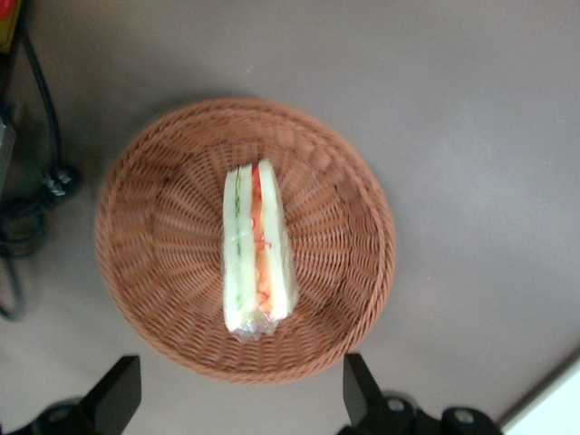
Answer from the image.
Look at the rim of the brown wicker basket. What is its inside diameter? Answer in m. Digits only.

0.27

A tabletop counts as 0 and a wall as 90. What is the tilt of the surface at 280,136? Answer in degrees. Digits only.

58

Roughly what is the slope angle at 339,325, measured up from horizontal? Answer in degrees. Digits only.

53

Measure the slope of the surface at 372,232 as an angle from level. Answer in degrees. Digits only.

58

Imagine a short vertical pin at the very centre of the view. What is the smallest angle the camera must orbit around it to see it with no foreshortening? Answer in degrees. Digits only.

75

